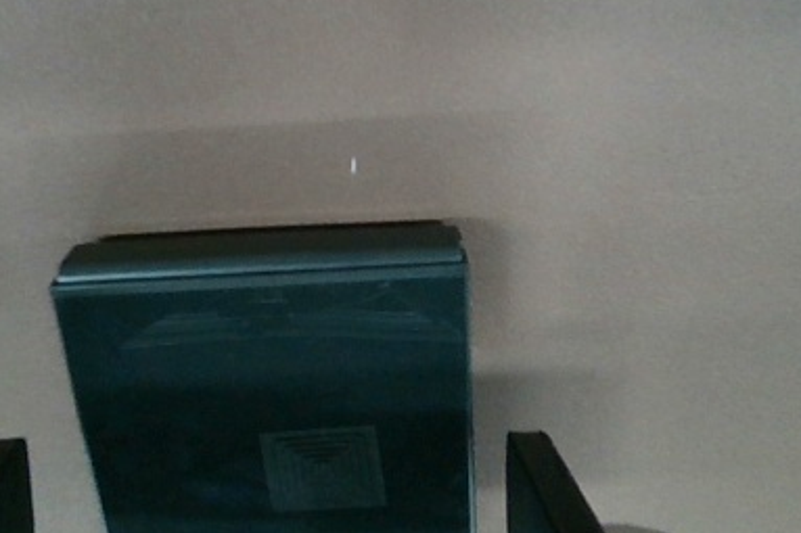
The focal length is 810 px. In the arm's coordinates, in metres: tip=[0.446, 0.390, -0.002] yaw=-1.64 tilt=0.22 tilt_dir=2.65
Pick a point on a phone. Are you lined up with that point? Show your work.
Phone: pixel (266, 435)
Going straight down, the gripper lands at: (269, 450)
Gap right in the picture ≈ 0.003 m
Gap up in the picture ≈ 0.017 m
Picture right, in the arm's axes = (cos(yaw), sin(yaw)) = (cos(-1.64), sin(-1.64)) = (-0.069, -0.998)
Picture up, in the arm's axes = (-sin(yaw), cos(yaw)) = (0.998, -0.069)
Move = gap right × picture right + gap up × picture up = 0.003 × (-0.069, -0.998) + 0.017 × (0.998, -0.069) = (0.017, -0.004) m
Goal = tip + move = (0.446, 0.390) + (0.017, -0.004) = (0.463, 0.386) m
Length of the move = √(0.017² + (-0.004)²) = 0.017 m
Lined up (within 0.02 m)? 0.017 < 0.02, so yes
